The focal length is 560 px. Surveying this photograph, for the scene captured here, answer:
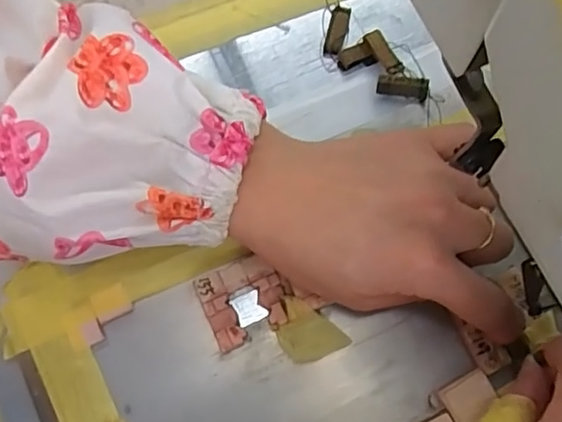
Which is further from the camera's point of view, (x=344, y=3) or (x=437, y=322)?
(x=344, y=3)

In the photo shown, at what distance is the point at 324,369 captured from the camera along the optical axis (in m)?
0.246

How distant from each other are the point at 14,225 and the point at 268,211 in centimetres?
9.7

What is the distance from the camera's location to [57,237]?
0.676 feet

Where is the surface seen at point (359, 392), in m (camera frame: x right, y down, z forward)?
(0.035, 0.082, 0.244)

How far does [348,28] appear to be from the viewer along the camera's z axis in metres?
0.305

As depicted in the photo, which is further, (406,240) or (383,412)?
(383,412)

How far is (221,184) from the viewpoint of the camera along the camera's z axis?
211 millimetres

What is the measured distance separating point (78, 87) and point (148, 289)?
100 mm

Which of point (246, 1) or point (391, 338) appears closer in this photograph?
point (391, 338)

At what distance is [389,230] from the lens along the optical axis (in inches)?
8.37

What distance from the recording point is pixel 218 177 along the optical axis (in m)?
0.210

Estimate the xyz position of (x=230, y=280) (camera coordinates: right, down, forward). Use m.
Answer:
(-0.024, 0.033, 0.259)

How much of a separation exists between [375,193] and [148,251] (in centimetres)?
11.1

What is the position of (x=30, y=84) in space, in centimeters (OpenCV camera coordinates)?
(-8.8, -4.4, 20.2)

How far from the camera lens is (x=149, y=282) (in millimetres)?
258

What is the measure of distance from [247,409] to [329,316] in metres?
0.056

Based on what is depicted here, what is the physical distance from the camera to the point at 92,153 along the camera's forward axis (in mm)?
199

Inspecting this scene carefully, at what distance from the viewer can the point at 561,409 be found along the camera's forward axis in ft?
0.581

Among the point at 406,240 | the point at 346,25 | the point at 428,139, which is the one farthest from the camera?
the point at 346,25

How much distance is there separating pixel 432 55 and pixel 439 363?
16.1 centimetres

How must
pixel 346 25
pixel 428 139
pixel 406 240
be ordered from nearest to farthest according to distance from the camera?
pixel 406 240
pixel 428 139
pixel 346 25

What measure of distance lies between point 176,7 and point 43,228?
15.8cm
